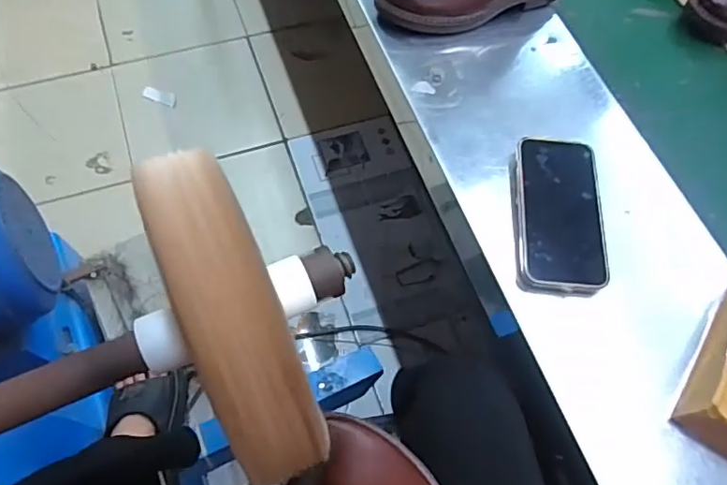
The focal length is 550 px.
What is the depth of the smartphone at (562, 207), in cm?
54.4
